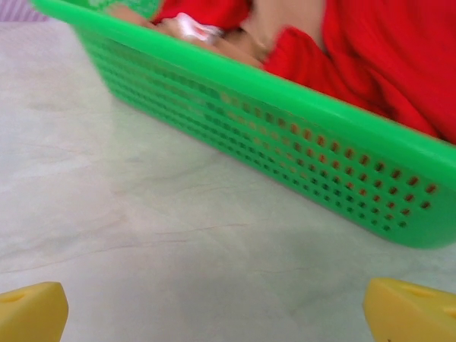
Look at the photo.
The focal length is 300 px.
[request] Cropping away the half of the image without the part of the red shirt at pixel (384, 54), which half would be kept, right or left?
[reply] Right
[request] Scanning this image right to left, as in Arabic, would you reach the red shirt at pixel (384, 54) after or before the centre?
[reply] Before
